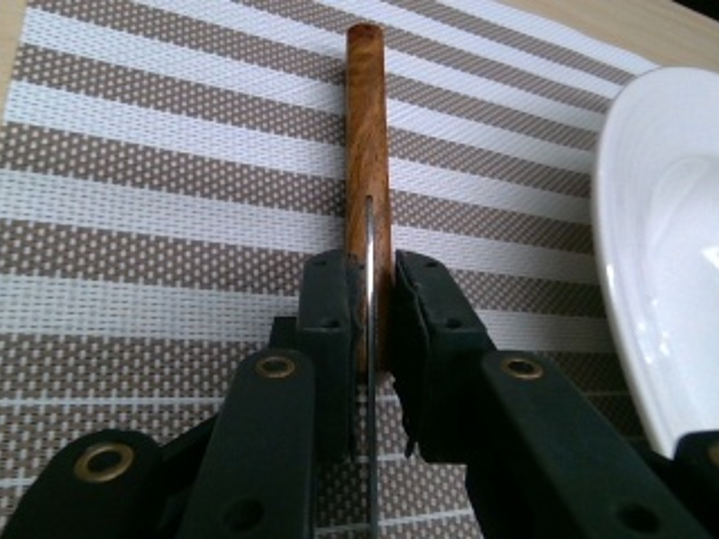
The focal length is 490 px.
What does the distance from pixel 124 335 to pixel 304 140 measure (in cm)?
6.9

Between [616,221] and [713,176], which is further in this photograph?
[713,176]

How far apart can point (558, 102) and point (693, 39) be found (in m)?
0.165

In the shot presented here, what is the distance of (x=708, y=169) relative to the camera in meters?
0.174

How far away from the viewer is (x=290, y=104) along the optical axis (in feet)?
0.438

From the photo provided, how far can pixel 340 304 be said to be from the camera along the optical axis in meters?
0.079

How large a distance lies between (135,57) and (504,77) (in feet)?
0.435

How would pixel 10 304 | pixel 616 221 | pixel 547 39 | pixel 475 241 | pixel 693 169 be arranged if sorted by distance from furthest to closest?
1. pixel 547 39
2. pixel 693 169
3. pixel 475 241
4. pixel 616 221
5. pixel 10 304

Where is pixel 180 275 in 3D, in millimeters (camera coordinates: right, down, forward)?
(-38, 1, 101)

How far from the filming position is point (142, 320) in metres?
0.094

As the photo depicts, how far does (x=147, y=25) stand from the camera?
0.122m

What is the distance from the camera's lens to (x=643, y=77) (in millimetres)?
153

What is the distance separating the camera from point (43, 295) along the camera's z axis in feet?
0.286

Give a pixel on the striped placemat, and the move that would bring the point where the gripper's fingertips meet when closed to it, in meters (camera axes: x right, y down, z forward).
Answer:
[135,225], offset (-0.051, -0.016, -0.012)

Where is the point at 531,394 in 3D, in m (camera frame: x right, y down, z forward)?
(0.023, 0.016, 0.066)

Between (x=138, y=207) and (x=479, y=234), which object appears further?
(x=479, y=234)

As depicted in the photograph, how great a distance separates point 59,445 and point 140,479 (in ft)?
0.126

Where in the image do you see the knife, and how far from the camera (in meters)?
(367,147), 0.109 meters

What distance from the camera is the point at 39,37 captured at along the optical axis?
4.22 inches

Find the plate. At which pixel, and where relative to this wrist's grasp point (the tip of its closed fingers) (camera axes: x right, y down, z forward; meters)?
(708,248), offset (0.121, -0.014, 0.068)
